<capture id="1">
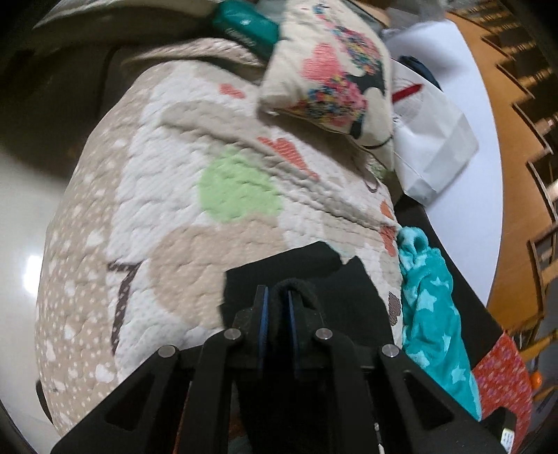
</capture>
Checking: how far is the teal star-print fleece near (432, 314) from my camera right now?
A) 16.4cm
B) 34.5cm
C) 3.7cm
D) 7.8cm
B
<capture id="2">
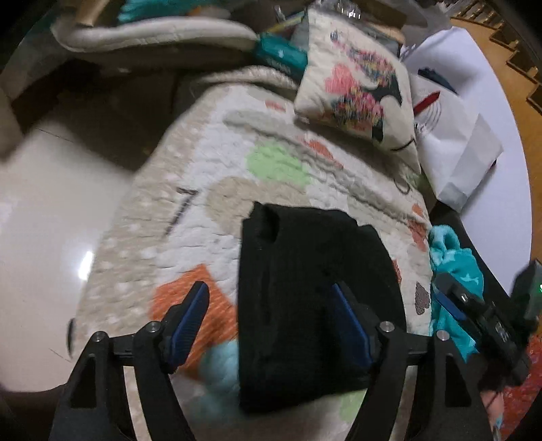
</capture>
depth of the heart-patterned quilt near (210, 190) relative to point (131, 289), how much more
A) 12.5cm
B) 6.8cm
B
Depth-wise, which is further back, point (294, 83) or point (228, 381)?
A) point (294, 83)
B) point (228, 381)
A
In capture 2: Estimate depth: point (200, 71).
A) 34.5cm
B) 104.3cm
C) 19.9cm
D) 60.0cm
A
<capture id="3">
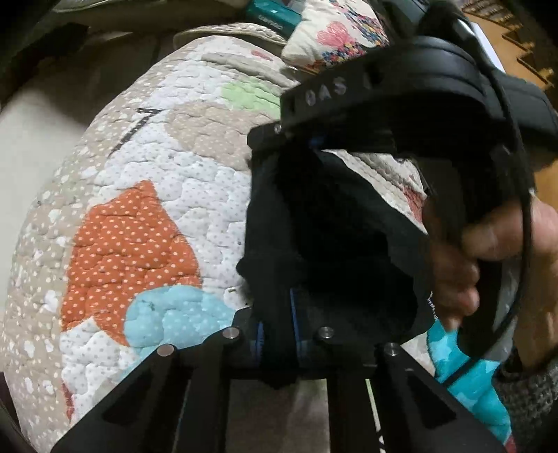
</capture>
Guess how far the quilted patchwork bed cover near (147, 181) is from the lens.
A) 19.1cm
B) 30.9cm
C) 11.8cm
C
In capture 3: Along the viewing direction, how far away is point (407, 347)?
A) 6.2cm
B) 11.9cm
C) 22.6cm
C
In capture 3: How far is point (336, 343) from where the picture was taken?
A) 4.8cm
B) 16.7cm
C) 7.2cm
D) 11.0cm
C
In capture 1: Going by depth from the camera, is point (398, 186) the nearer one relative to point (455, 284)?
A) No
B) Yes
A
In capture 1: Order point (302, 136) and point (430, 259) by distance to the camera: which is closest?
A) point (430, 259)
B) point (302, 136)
B
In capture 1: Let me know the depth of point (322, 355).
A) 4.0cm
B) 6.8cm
B
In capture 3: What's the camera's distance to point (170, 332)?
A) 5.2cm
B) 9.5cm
B
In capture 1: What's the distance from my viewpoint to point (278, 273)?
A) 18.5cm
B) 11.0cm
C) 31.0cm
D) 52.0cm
A
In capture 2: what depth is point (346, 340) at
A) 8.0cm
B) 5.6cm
A
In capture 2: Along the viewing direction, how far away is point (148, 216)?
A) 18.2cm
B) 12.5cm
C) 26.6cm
A
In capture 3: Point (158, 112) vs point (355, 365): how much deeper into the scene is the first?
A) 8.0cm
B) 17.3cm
A
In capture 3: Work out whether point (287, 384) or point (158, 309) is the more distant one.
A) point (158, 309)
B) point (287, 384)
B
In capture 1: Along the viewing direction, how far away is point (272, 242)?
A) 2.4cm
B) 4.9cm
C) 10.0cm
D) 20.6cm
D
